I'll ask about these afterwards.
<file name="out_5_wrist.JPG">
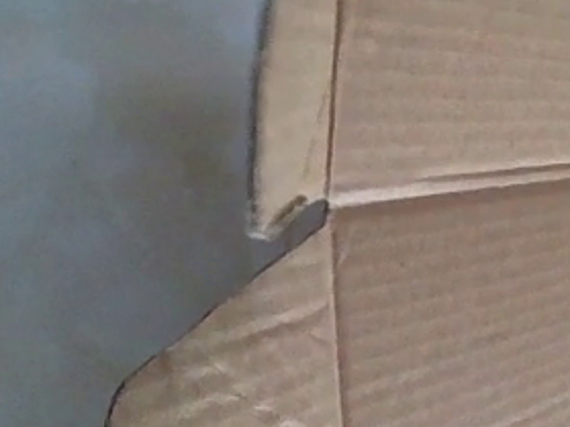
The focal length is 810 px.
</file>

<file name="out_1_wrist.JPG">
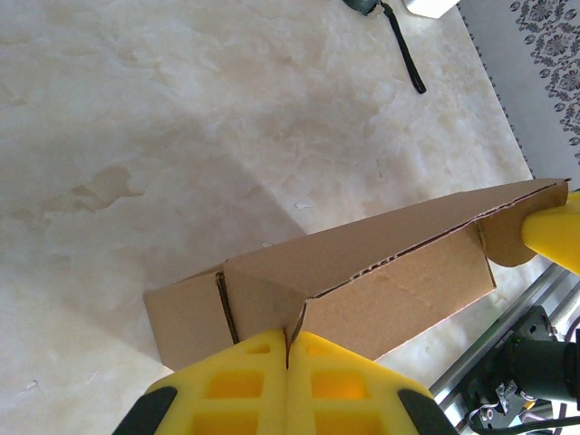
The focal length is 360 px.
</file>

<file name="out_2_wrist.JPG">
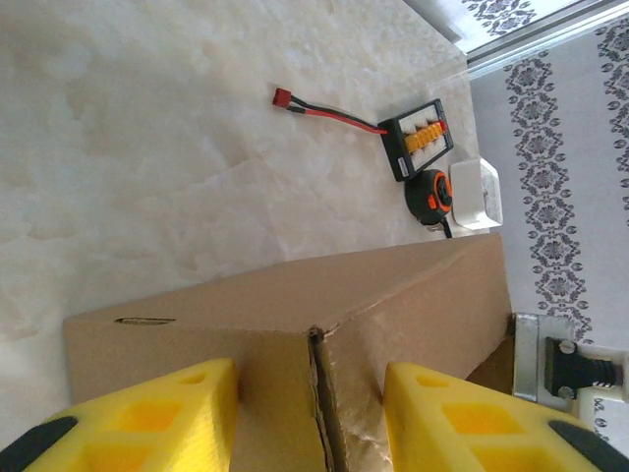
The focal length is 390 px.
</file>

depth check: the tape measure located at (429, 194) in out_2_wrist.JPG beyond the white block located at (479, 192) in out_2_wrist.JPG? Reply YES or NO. NO
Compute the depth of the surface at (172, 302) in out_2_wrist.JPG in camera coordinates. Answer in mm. Maybe 176 mm.
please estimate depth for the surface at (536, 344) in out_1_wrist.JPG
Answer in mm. The camera is 394 mm from the surface at (536, 344) in out_1_wrist.JPG.
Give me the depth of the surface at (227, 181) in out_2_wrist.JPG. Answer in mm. Roughly 260 mm from the viewpoint.
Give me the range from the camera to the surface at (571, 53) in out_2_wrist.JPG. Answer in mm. That's 615 mm.
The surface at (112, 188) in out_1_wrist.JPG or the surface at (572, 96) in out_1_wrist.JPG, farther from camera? That would be the surface at (572, 96) in out_1_wrist.JPG.
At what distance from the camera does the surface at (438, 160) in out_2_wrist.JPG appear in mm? That's 511 mm.
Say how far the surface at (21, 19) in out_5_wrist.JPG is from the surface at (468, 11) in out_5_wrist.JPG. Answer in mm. Roughly 91 mm in a straight line.
